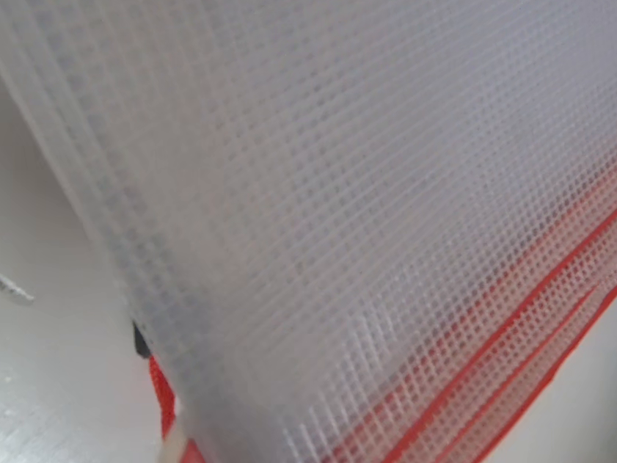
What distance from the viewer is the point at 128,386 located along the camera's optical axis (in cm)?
12.0

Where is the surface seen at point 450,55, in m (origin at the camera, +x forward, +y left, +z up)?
(0.126, -0.033, 0.038)

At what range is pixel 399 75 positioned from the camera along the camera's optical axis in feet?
0.39

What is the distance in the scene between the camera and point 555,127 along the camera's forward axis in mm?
157

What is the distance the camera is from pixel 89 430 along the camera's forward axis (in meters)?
0.12

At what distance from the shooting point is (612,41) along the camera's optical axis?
0.549ft

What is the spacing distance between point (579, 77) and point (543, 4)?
0.03m

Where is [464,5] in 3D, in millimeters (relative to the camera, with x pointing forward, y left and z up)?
(126, -35, 49)

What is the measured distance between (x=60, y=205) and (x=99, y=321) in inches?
1.11

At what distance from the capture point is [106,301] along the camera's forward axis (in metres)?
0.11

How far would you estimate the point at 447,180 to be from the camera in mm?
131

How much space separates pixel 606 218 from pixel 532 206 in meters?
0.04

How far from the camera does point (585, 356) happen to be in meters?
0.27

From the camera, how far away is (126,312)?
4.50 inches

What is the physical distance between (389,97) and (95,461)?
113 mm

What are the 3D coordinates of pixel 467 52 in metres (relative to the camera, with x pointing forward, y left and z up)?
(0.129, -0.037, 0.040)
